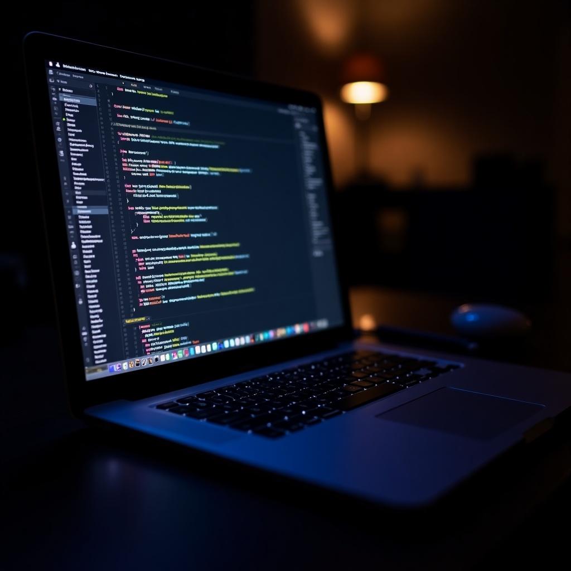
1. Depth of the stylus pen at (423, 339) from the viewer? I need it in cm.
About 86.1 cm.
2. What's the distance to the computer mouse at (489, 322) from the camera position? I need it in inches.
Depth: 32.4 in.
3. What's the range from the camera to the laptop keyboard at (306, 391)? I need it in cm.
It's 62.7 cm away.
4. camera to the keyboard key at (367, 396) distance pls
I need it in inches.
It's roughly 24.3 in from the lens.
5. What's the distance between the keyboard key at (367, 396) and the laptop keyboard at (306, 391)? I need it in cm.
Somewhere around 4.4 cm.
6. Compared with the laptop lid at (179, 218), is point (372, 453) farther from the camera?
no
